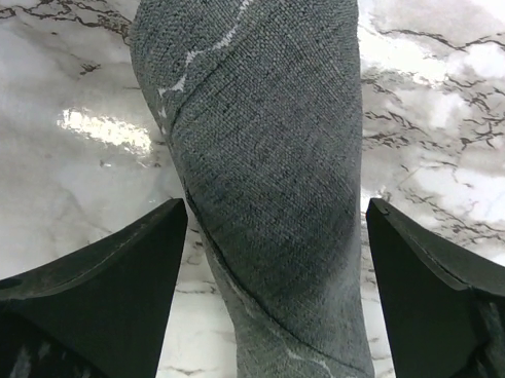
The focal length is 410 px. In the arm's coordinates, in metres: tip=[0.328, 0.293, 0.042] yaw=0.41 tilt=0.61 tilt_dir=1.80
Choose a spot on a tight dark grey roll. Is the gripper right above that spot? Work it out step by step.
Tight dark grey roll: at (246, 59)
Spot straight below the gripper: (275, 209)
Offset right in the image ≈ -0.009 m
Offset up in the image ≈ 0.055 m
Image right, in the arm's axes = (cos(yaw), sin(yaw)) = (cos(0.41), sin(0.41)) = (0.917, 0.399)
Image up, in the arm's axes = (-sin(yaw), cos(yaw)) = (-0.399, 0.917)
Move = offset right × image right + offset up × image up = -0.009 × (0.917, 0.399) + 0.055 × (-0.399, 0.917) = (-0.030, 0.047) m
New position = tip + move = (0.328, 0.293) + (-0.030, 0.047) = (0.298, 0.340) m
Distance to move = √((-0.030)² + 0.047²) = 0.056 m
Lined up (within 0.02 m)? 0.056 ≥ 0.02, so no
